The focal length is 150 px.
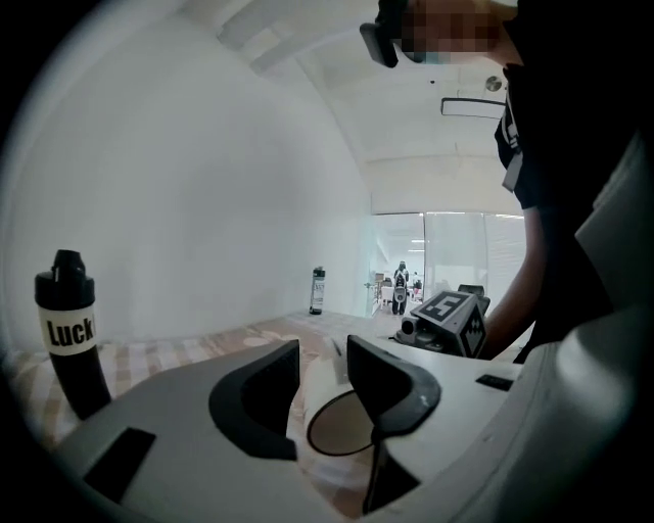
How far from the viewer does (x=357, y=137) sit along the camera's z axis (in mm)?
2078

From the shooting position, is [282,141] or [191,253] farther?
[282,141]

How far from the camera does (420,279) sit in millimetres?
2617

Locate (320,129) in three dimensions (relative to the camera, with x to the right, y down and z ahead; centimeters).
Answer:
(-4.9, -96.4, 92.4)

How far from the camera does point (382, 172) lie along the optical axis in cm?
260.1

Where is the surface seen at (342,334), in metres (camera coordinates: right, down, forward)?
(0.060, 0.281, 0.550)

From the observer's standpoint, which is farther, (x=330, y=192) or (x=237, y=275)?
(x=330, y=192)

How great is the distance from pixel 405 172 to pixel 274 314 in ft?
10.165

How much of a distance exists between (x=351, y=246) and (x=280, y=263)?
94.4cm

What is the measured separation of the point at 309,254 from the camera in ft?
2.910

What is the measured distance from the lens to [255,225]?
1.801 feet

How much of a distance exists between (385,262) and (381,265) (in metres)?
0.098

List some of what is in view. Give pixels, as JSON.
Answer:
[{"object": "black bottle", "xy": [73, 343]}]

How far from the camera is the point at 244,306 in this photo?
20.30 inches

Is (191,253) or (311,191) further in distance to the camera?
(311,191)

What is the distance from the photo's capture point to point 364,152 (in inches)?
95.82

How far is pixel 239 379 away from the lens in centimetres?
4.6

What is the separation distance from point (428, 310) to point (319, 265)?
33.34 inches
